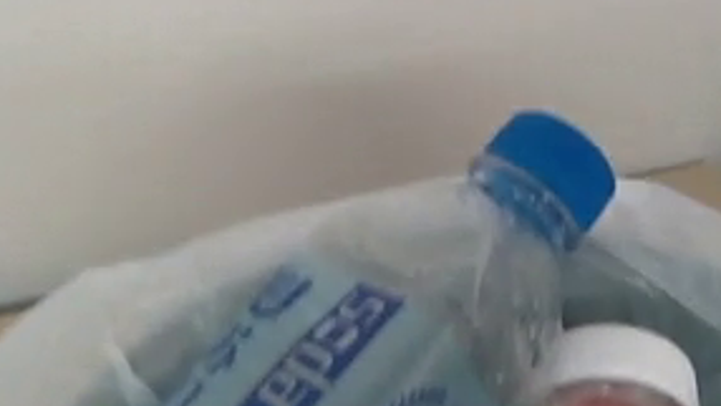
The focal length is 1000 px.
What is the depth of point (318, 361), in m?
0.199
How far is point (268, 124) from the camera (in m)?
0.529
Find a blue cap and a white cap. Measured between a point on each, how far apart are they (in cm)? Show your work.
Blue cap: pixel (535, 142), depth ≈ 23.4 cm
White cap: pixel (598, 351), depth ≈ 23.0 cm
Difference across the image ≈ 5.1 cm
Depth difference = 23.4 − 23.0 = 0.4 cm
Straight-line distance = √(difference across the image² + depth difference²) = √(5.1² + 0.4²) = 5.1 cm
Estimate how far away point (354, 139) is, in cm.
55.4
